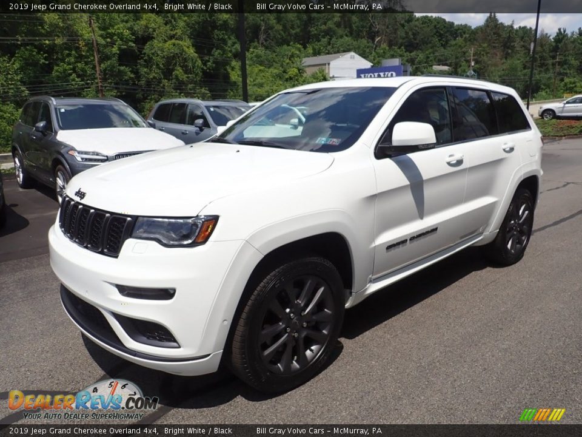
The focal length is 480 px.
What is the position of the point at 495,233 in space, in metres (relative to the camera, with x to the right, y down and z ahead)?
(1.96, 0.14, 4.57)

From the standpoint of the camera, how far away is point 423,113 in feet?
12.1

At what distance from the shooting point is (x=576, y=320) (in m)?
3.75

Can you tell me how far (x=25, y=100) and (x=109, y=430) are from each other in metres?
34.9

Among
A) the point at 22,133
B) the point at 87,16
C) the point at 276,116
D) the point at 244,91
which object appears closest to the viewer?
the point at 276,116

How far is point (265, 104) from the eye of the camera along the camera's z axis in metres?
4.35

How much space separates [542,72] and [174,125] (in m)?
76.4

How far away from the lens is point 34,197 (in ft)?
28.0

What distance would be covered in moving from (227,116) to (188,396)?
8.84 metres

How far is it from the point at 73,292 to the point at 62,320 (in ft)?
4.42

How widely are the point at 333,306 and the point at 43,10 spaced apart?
4152cm

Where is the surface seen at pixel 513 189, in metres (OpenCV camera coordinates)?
(2.12, -0.28, 4.56)

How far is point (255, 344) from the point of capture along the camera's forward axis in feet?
8.46

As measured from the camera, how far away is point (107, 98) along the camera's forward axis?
29.7 feet

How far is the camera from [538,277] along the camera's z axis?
4.68 meters

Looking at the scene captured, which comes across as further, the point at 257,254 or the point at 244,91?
the point at 244,91

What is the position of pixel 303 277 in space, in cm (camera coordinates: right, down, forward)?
(7, 34, 277)

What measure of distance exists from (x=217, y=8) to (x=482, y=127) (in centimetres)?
4862

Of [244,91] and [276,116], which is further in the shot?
[244,91]

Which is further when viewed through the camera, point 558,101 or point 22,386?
point 558,101

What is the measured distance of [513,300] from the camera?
163 inches

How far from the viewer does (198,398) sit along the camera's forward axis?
282 cm

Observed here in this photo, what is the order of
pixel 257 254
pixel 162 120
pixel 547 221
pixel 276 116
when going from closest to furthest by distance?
1. pixel 257 254
2. pixel 276 116
3. pixel 547 221
4. pixel 162 120
